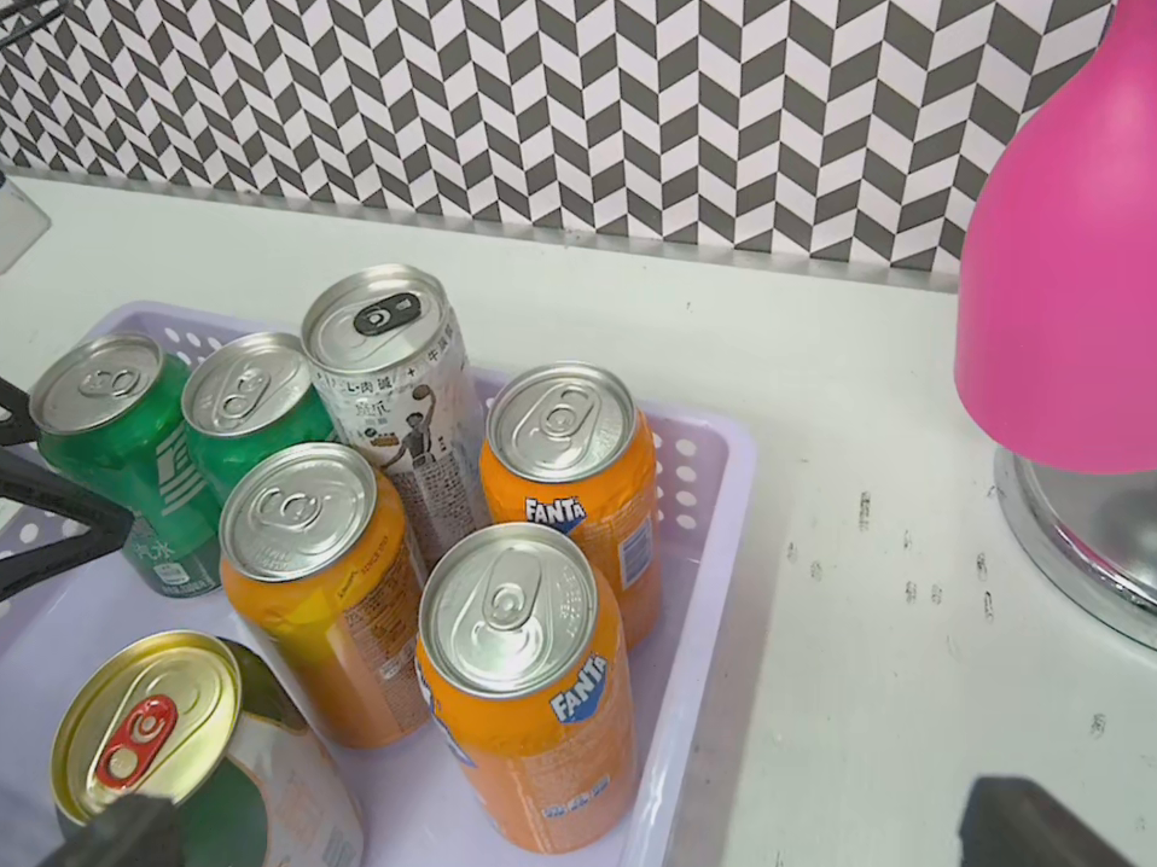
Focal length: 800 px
(1) Depth reading at the green can at (110,390)?
Solution: It's about 329 millimeters away.
(2) The orange can at (519,616) — how wide is it in reality?
Solution: About 60 millimeters, judging by the image.
(3) How far does the camera sit from the orange can at (519,616)?
Solution: The camera is 237 millimeters from the orange can at (519,616).
(4) Depth to the green-and-gold can at (182,722), please.
Solution: Somewhere near 232 millimeters.
